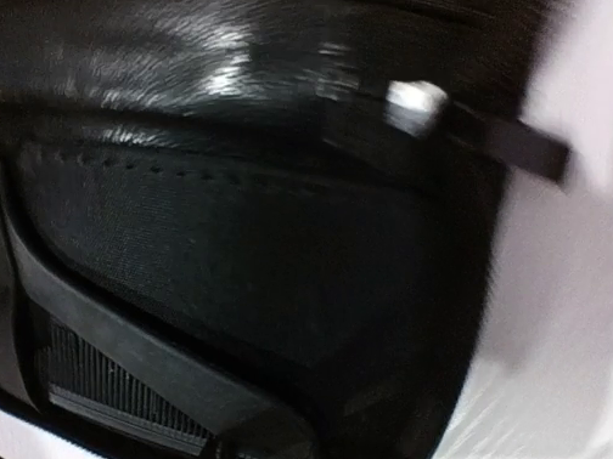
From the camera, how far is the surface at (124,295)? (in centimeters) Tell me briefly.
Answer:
Seen from the camera, the surface at (124,295) lies at a depth of 8.6 cm.
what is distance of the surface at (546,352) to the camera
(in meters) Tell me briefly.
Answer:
The distance between the lens and the surface at (546,352) is 0.087 m.
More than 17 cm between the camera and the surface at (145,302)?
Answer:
Nope.
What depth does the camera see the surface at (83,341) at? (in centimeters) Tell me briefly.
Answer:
In camera coordinates, the surface at (83,341) has a depth of 9.0 cm.
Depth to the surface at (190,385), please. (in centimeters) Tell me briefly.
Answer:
The surface at (190,385) is at a depth of 9.1 cm.
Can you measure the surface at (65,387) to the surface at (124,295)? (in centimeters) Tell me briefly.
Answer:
The distance from the surface at (65,387) to the surface at (124,295) is 4.1 cm.
